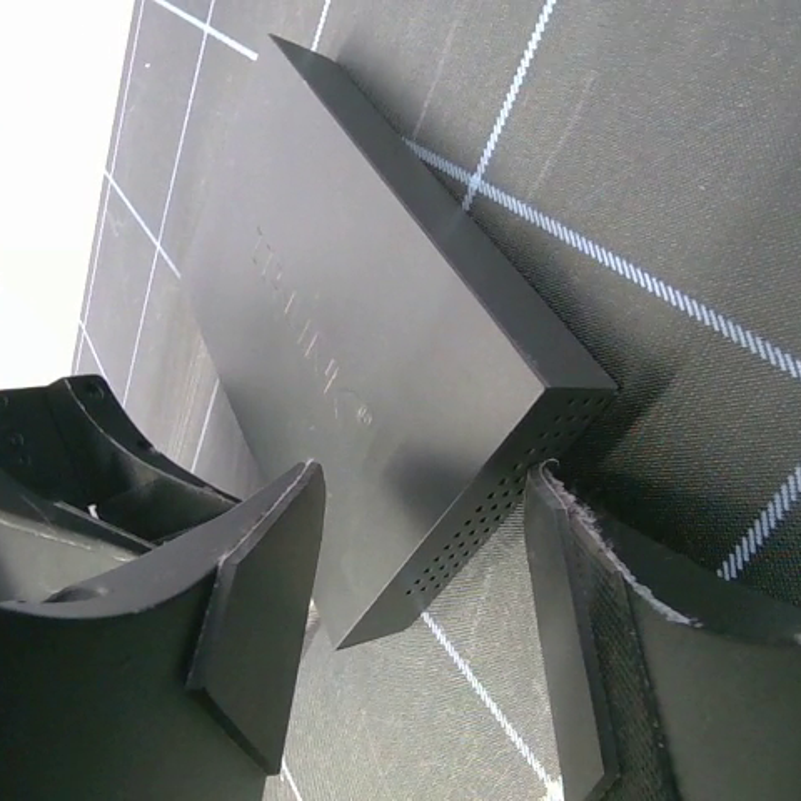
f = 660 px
<question>Find the left/right offset of the switch relative to the tips of the gripper. Measure in cm.</question>
<answer>left by 1.4</answer>
